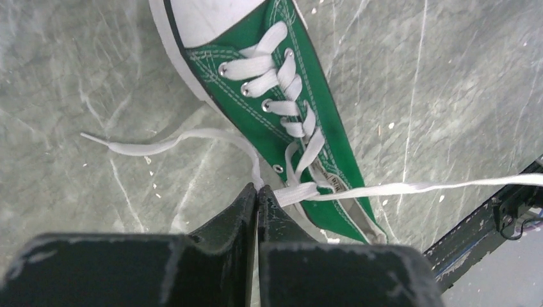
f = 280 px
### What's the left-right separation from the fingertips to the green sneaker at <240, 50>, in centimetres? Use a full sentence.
The side offset from the fingertips to the green sneaker at <240, 50> works out to 1.3 cm left.

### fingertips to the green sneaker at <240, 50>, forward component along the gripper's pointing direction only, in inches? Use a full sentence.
The green sneaker at <240, 50> lies ahead of the gripper tips, along the gripper axis, by 2.8 in.

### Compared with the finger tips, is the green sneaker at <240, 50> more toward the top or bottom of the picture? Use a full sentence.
The green sneaker at <240, 50> is nearer the top of the picture than the finger tips.

